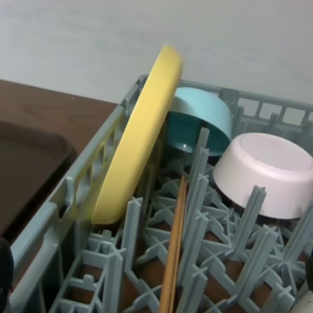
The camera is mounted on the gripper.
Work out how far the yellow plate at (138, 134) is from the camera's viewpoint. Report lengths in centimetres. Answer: Approximately 22.7 centimetres.
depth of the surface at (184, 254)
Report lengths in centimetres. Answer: Approximately 25.2 centimetres.
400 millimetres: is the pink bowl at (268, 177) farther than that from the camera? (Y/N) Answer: N.
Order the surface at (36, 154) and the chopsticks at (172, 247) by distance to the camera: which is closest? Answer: The chopsticks at (172, 247).
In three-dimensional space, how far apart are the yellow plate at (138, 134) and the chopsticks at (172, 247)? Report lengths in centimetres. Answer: Approximately 11.7 centimetres.
